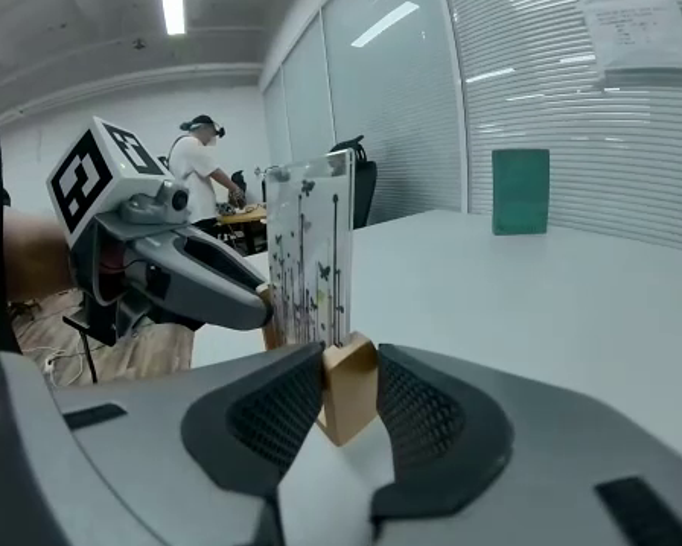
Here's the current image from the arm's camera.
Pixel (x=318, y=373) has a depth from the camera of 113 mm.
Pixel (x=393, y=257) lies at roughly 584 mm from the camera.
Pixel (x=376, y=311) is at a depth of 389 mm.
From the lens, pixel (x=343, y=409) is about 121 mm away.
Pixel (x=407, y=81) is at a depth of 887 mm.
